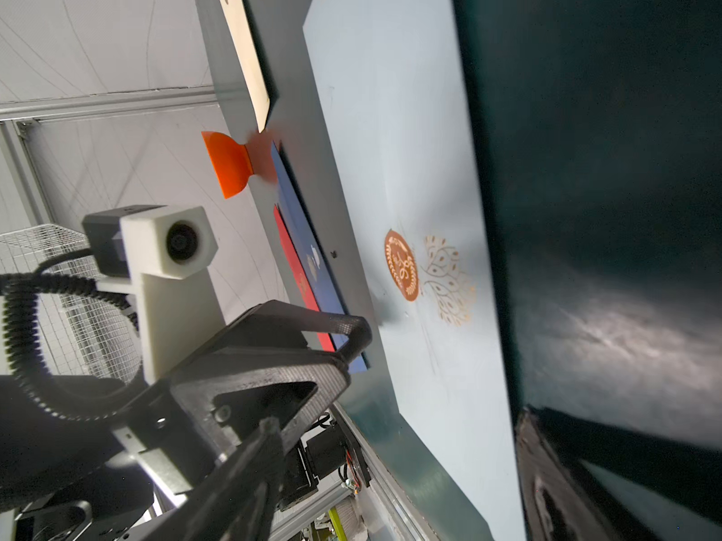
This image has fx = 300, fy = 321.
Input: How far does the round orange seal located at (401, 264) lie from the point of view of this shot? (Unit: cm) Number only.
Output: 13.5
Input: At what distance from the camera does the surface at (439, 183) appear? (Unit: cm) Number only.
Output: 9.3
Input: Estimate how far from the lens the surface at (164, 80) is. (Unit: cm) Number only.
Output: 73.7
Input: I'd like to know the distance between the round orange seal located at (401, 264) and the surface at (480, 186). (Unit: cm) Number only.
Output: 6.1
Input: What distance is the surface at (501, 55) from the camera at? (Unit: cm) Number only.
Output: 6.2
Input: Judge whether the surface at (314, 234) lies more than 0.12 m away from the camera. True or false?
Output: True
